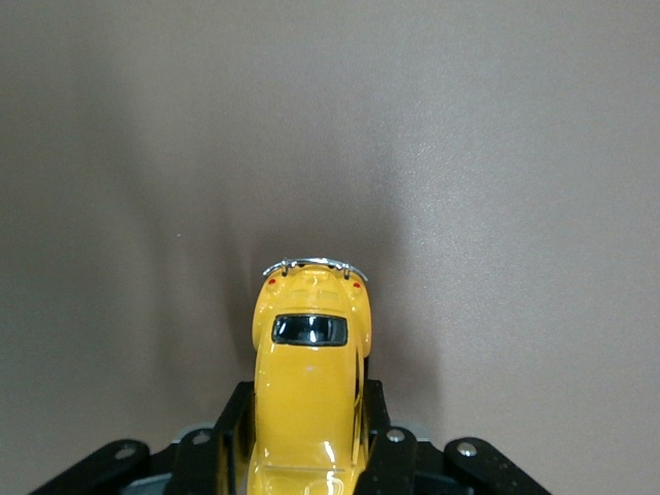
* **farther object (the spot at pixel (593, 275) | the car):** the spot at pixel (593, 275)
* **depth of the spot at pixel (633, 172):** 152 mm
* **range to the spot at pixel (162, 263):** 169 mm
